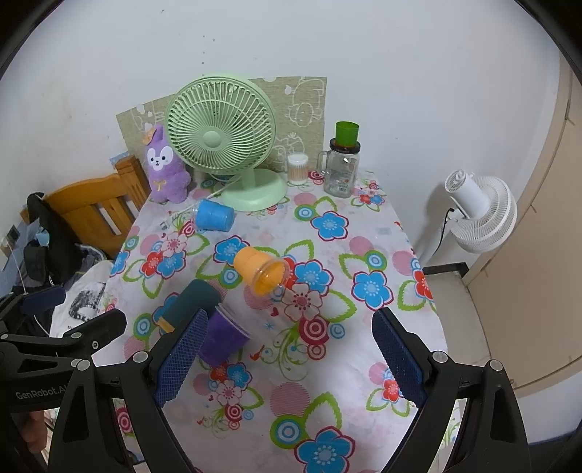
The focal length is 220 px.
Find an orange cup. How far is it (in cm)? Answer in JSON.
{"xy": [263, 271], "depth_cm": 35.9}
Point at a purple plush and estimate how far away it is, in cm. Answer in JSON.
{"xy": [168, 176], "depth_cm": 51.6}
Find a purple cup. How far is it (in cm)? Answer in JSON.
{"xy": [225, 339], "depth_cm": 28.5}
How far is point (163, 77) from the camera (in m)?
0.38
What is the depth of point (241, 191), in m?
0.55
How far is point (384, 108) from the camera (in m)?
0.49
